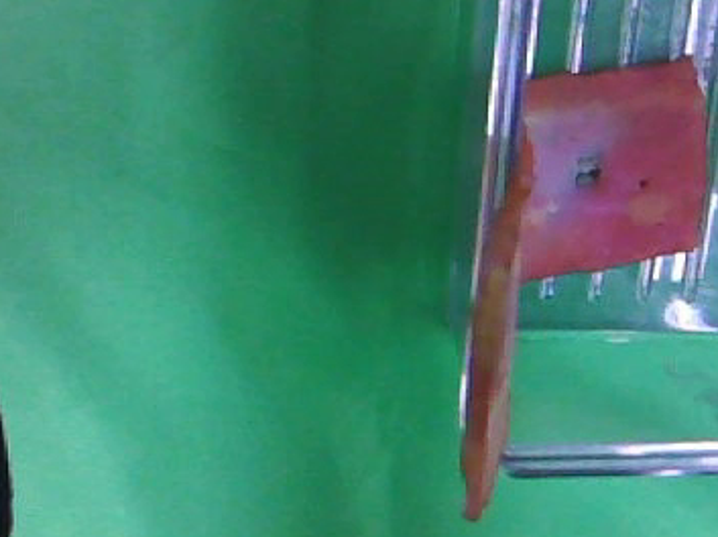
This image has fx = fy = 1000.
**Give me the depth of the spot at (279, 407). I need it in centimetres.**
22.1 cm.

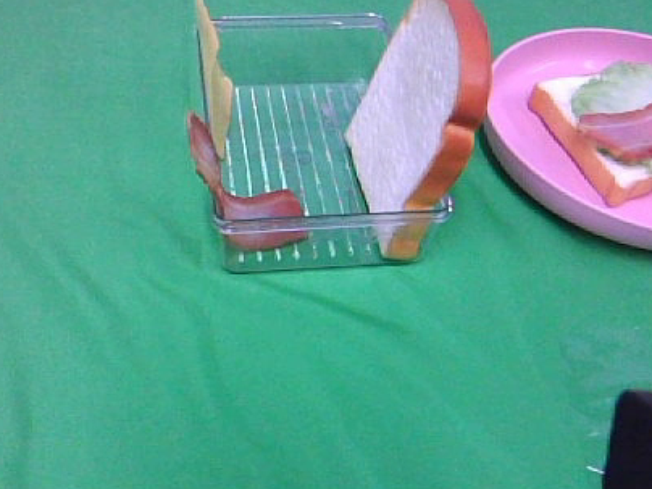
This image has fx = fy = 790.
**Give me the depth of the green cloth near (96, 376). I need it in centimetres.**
40.6 cm.

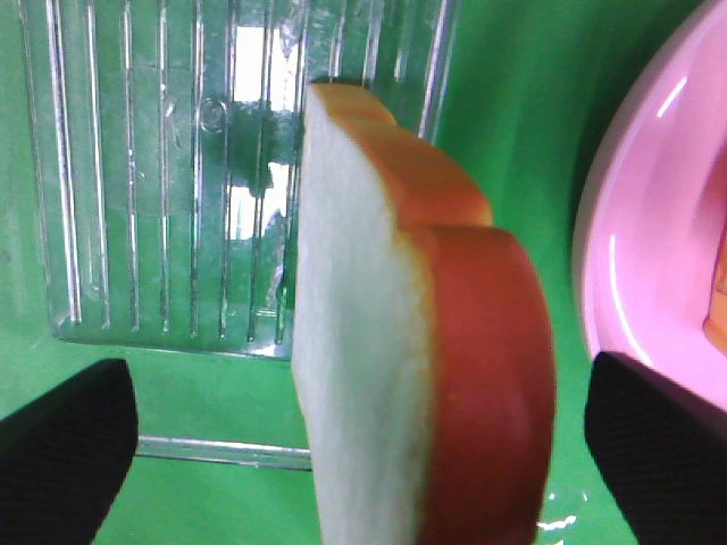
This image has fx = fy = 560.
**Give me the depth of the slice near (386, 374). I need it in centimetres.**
8.9 cm.

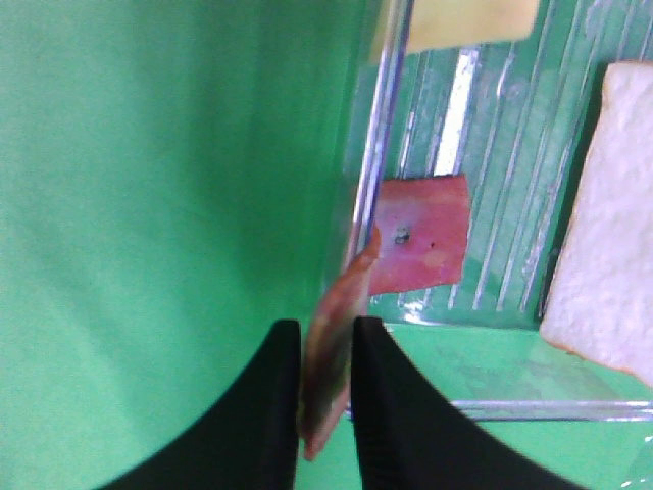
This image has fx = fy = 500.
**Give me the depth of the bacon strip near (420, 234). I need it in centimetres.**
19.0 cm.

